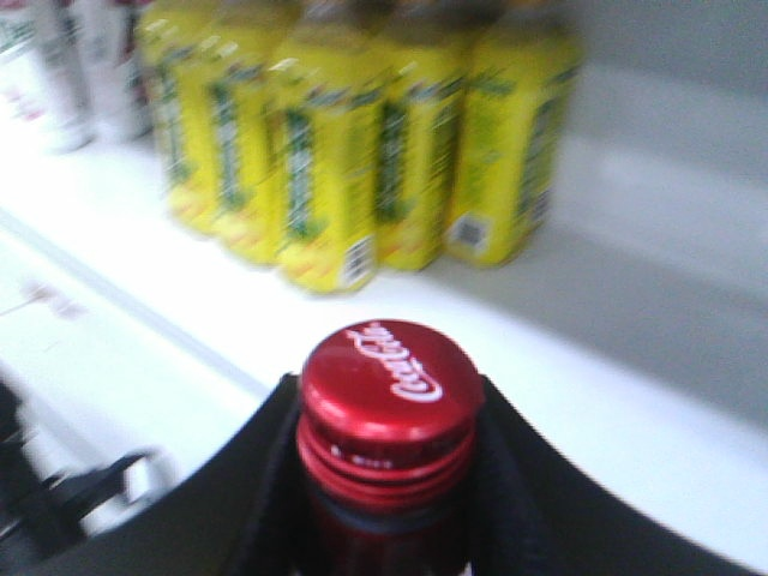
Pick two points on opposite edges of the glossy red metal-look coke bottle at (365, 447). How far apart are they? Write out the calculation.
Physical size ≈ 2.5 cm
Edge pixels: (297, 443), (472, 455)
Size in the image = sqrt((472 - 297)^2 + (455 - 443)^2) = 175 px
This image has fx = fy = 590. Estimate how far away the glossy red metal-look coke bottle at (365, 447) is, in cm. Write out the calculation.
Depth = focal length * physical size / size in the image = 590 * 2.5 / 175 = 8.4 cm
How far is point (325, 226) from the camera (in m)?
0.386
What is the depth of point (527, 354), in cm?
39.6
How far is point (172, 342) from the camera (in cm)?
39.2
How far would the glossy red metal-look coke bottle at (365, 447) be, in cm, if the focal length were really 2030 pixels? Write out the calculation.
Depth = focal length * physical size / size in the image = 2030 * 2.5 / 175 = 29.0 cm
